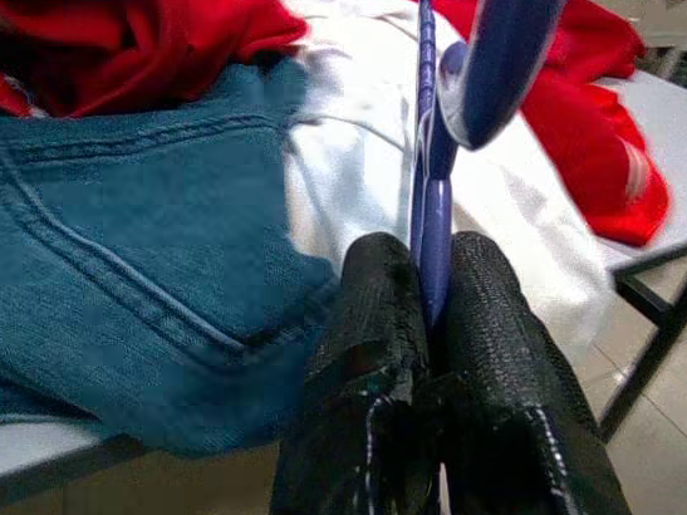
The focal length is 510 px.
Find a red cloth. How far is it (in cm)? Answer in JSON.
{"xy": [123, 24], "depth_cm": 22.0}
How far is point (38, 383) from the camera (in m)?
0.134
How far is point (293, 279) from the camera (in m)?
0.157
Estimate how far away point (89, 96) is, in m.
0.220
